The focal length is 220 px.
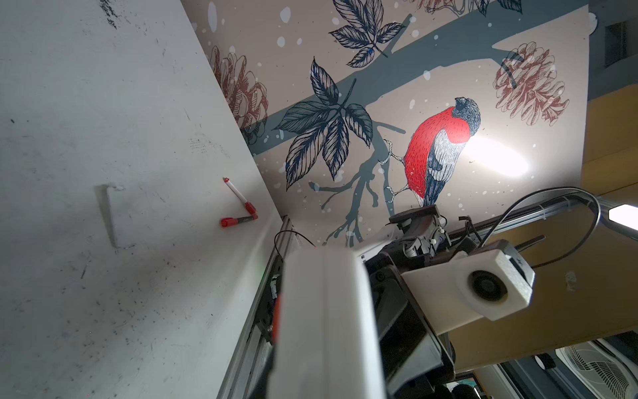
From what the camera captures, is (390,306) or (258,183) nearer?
(390,306)

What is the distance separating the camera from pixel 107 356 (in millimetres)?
193

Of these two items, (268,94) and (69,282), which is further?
(268,94)

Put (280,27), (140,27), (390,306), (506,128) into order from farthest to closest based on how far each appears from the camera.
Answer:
(506,128) > (280,27) > (140,27) > (390,306)

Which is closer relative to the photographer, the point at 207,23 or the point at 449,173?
the point at 207,23

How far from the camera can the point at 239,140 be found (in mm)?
611

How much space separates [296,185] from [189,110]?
384 millimetres

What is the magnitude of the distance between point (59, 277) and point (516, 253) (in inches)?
13.60

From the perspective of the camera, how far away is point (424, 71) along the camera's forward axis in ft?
2.033

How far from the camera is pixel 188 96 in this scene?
44.8cm

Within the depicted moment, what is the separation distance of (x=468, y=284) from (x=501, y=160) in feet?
2.363

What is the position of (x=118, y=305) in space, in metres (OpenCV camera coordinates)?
(-0.190, 0.099, 0.212)

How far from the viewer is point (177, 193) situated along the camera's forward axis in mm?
333

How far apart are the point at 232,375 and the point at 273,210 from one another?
421mm

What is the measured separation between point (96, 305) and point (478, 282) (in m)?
0.311

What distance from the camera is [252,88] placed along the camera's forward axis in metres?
0.667

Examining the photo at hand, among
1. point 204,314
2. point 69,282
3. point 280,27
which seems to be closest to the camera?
point 69,282

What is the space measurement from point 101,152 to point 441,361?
0.372m

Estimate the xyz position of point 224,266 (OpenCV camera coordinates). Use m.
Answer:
(-0.157, 0.113, 0.379)

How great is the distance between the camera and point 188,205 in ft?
1.134

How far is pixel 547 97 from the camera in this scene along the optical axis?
622 mm

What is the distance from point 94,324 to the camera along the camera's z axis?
191 millimetres

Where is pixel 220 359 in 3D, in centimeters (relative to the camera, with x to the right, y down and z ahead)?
(-13.2, 21.1, 30.6)
